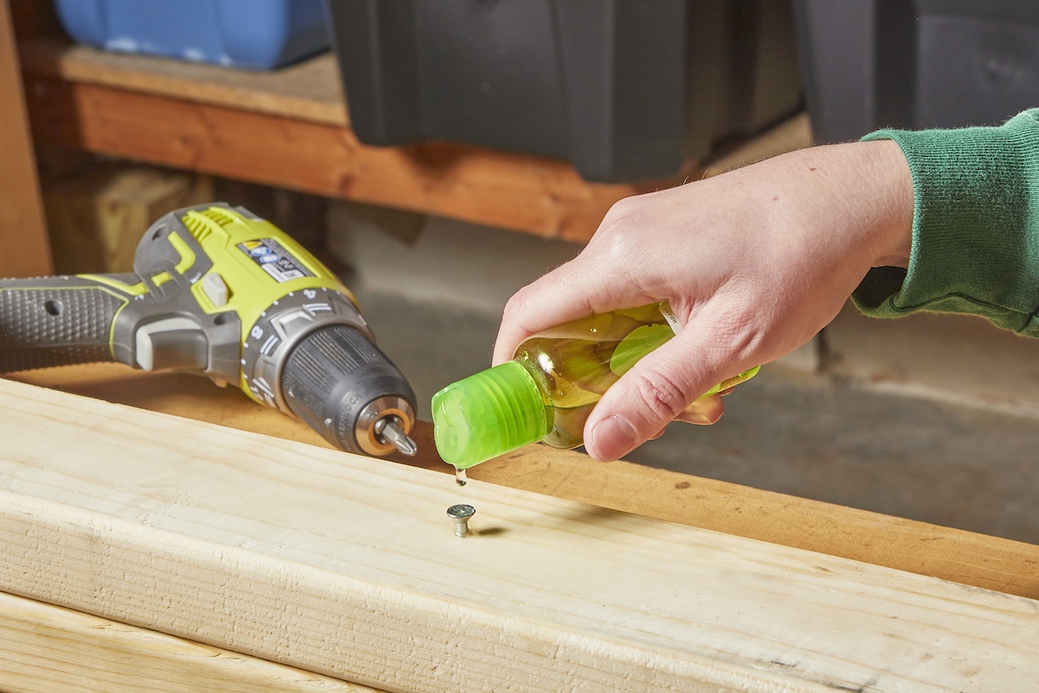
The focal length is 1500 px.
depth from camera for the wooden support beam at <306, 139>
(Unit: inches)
32.3 inches
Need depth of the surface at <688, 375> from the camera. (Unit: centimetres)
33.8 centimetres
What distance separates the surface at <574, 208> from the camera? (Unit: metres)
0.760 metres
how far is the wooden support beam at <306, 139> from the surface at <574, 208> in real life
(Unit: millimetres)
162 millimetres
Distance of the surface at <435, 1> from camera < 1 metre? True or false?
true
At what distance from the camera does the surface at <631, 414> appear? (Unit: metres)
0.338 metres
